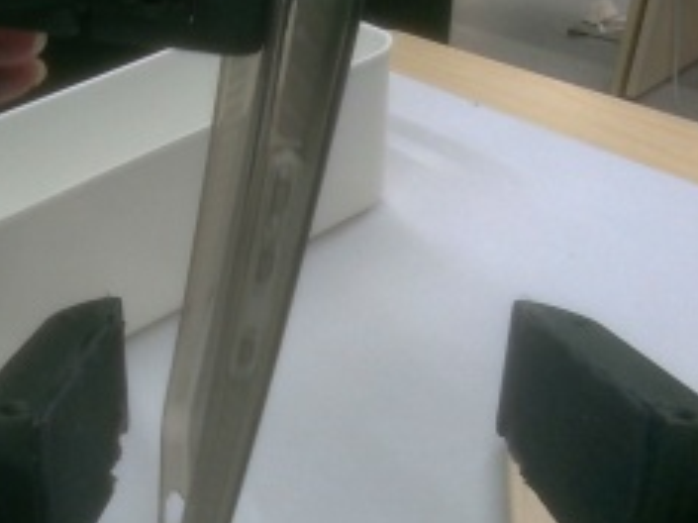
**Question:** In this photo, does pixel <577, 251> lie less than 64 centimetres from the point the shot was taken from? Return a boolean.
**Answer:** true

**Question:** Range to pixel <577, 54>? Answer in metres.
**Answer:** 2.046 metres

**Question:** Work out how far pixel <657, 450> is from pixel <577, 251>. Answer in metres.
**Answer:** 0.287 metres

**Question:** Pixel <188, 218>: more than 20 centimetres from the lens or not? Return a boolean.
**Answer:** true

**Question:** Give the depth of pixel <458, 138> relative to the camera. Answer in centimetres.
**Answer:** 43.7 centimetres

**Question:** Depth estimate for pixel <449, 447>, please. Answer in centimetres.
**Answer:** 25.9 centimetres

